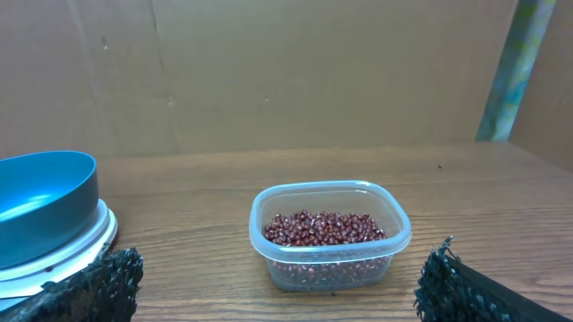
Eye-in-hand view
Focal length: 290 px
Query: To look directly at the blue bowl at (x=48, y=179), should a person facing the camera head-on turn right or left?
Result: Right
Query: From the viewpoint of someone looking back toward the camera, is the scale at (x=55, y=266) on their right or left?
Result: Right
